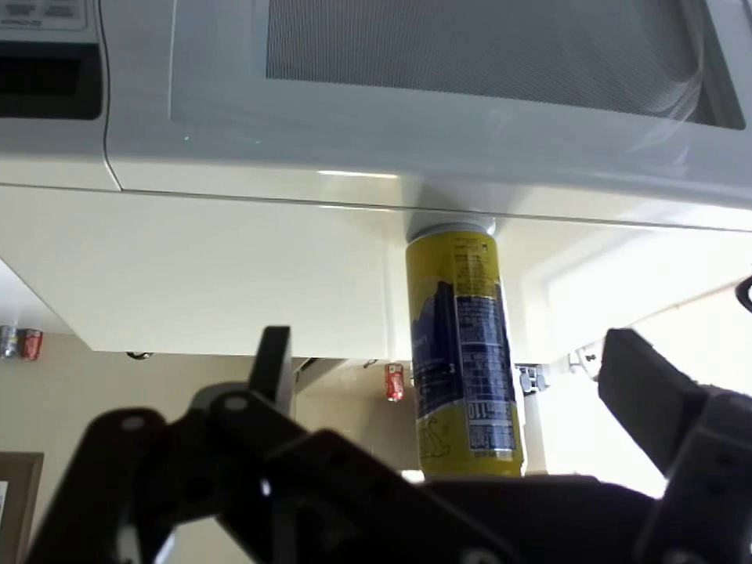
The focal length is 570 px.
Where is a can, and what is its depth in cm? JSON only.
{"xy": [461, 361], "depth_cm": 31.2}
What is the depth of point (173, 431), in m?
0.112
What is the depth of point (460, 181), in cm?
30.7
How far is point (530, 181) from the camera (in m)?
0.311
